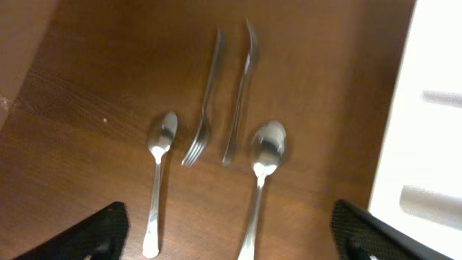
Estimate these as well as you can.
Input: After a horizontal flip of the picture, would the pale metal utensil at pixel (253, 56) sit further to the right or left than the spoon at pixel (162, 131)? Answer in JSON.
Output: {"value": "left"}
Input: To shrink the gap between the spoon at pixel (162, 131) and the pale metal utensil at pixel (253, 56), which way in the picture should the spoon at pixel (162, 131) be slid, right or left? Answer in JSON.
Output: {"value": "right"}
